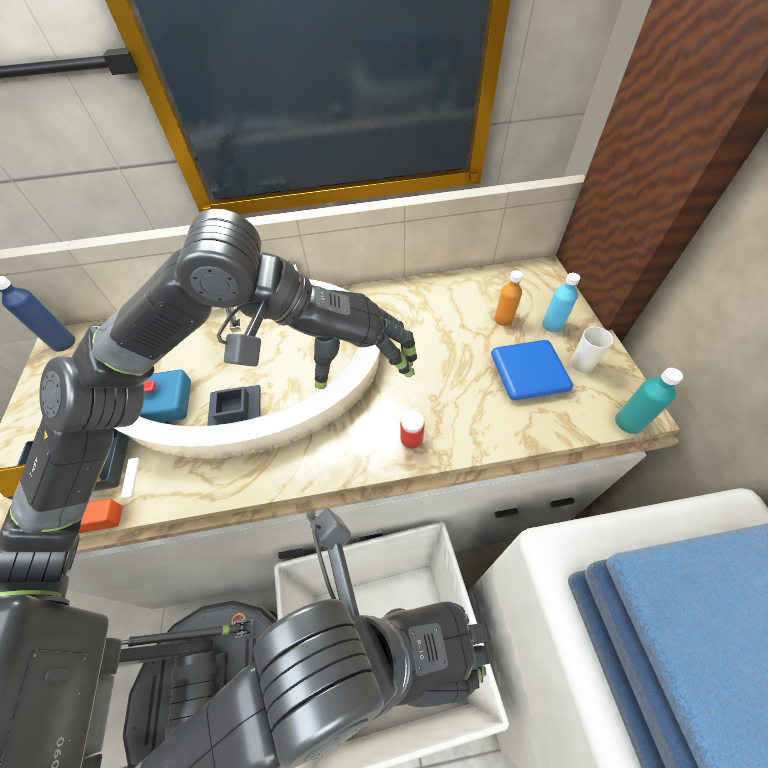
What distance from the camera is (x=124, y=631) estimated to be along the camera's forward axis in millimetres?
1546

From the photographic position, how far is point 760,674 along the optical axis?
1.676 ft

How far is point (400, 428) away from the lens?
92.2cm

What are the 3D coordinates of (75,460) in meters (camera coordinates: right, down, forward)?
(-0.418, 0.104, 0.544)

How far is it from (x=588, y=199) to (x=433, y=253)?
17.93 inches

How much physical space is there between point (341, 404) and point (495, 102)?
1.033 metres

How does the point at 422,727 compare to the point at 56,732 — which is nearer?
the point at 56,732

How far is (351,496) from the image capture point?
3.032 ft

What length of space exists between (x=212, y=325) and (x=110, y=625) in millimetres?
1287

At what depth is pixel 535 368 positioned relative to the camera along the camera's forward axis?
3.414 ft

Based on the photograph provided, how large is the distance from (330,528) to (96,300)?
4.052 ft

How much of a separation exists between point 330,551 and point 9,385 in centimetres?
222.8

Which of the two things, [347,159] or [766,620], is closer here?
[766,620]

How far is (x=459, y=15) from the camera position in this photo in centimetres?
101.8

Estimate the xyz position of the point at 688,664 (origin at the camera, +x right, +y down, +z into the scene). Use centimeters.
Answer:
(39.4, 36.3, 51.9)

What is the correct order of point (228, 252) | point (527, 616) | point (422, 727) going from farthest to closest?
1. point (422, 727)
2. point (527, 616)
3. point (228, 252)

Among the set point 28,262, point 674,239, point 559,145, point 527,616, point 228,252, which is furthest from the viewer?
point 559,145

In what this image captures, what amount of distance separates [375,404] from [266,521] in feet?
1.278

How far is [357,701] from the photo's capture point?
23.3cm

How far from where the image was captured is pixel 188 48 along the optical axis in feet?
3.216

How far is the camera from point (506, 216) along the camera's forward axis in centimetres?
119.6

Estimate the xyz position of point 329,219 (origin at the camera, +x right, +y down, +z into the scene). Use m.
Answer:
(-0.150, -0.454, 1.107)

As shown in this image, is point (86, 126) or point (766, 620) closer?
point (766, 620)
